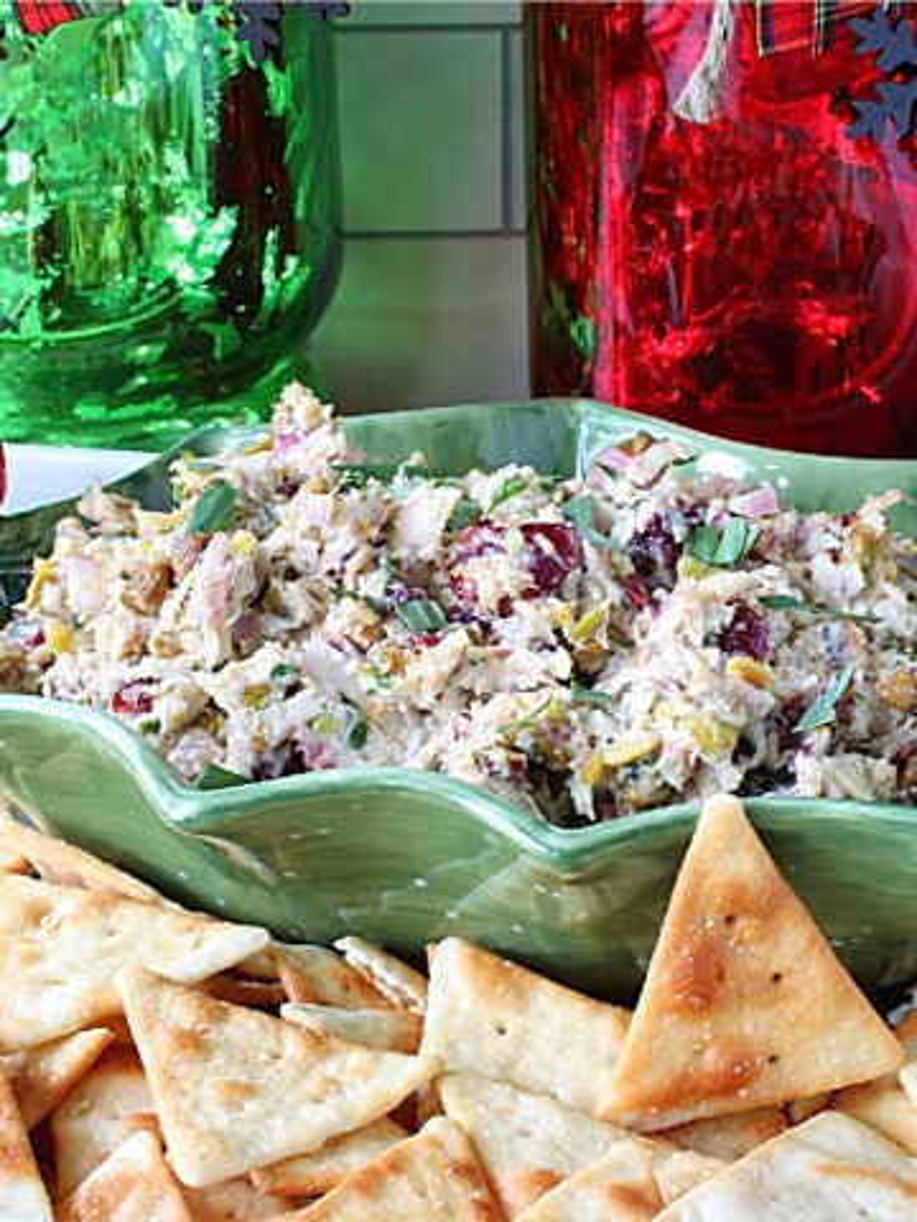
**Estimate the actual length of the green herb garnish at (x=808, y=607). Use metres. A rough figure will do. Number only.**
0.02

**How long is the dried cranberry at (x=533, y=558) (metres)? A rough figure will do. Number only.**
0.02

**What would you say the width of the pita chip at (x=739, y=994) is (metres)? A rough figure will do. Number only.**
0.05

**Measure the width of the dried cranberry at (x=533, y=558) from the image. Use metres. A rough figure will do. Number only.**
0.01

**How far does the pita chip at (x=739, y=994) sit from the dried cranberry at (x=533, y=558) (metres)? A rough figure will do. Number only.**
0.09

